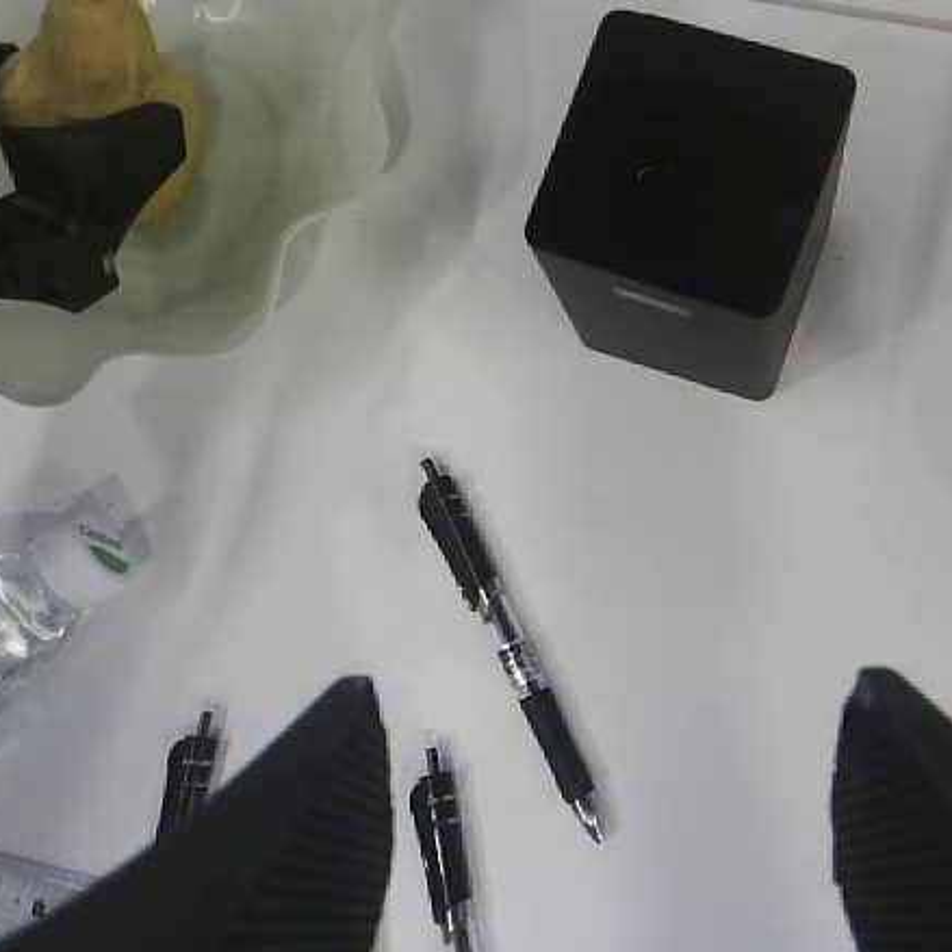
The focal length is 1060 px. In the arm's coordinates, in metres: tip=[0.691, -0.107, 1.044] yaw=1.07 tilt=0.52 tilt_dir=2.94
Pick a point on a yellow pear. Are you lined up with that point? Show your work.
Yellow pear: pixel (92, 66)
Spot straight below the gripper: (712, 599)
Offset right in the picture ≈ -0.193 m
Offset up in the picture ≈ 0.173 m
Picture right, in the arm's axes = (cos(yaw), sin(yaw)) = (cos(1.07), sin(1.07)) = (0.480, 0.877)
Picture up, in the arm's axes = (-sin(yaw), cos(yaw)) = (-0.877, 0.480)
Move = offset right × picture right + offset up × picture up = -0.193 × (0.480, 0.877) + 0.173 × (-0.877, 0.480) = (-0.244, -0.086) m
Target = tip + move = (0.691, -0.107) + (-0.244, -0.086) = (0.447, -0.193) m
Length of the move = √((-0.244)² + (-0.086)²) = 0.259 m
Lined up (within 0.02 m)? 0.259 ≥ 0.02, so no
